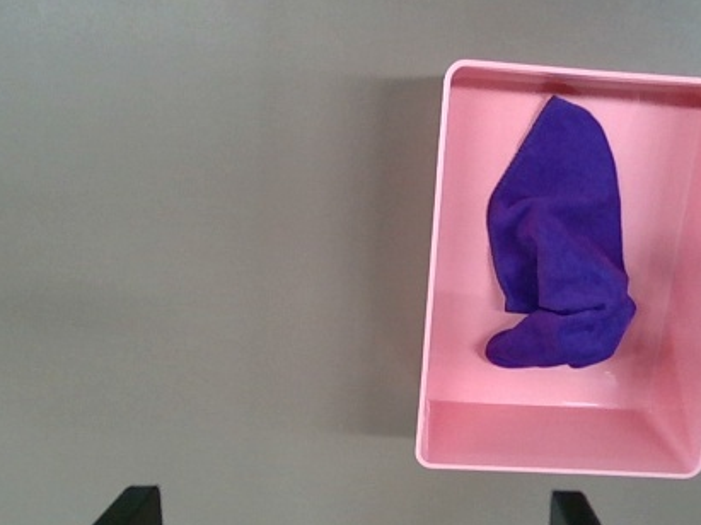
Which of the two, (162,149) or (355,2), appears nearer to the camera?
(355,2)

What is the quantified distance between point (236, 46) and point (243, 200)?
127 millimetres

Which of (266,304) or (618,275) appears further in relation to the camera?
(266,304)

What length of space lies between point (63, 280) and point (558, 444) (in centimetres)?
46.4

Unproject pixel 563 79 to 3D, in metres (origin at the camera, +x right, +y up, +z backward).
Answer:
(0.164, 0.141, -0.495)

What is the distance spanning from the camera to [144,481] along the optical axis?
67.0 centimetres

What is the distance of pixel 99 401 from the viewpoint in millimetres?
648

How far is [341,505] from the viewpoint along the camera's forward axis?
2.182 feet

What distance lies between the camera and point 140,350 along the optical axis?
63.0 centimetres

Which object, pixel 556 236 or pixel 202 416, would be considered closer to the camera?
pixel 556 236

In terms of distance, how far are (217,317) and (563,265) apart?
312 millimetres

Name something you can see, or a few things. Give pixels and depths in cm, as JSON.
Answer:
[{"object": "pink bin", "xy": [556, 459], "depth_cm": 54.2}, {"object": "cloth", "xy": [560, 236], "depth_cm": 53.8}]

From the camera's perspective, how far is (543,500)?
2.137 feet

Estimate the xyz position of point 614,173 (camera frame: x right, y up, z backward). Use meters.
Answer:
(0.227, 0.077, -0.550)

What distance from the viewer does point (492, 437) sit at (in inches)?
22.60

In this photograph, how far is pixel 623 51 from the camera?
530 mm

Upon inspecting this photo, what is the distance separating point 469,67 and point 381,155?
0.443 feet

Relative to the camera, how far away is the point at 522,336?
572 millimetres
